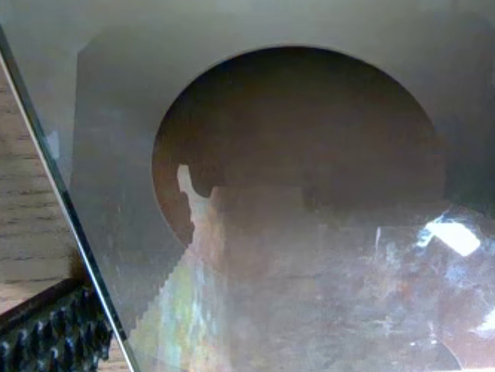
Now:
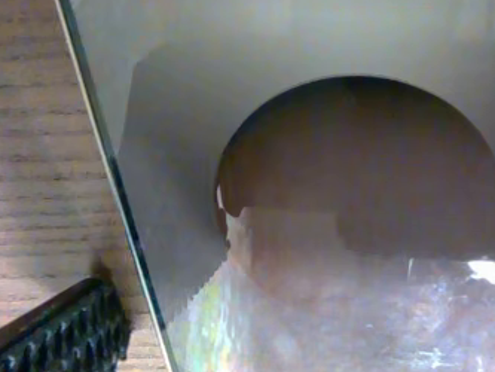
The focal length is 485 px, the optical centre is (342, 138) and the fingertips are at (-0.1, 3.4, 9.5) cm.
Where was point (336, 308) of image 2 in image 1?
[288, 282]
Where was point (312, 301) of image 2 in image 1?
[264, 276]
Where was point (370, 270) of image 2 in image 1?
[320, 241]
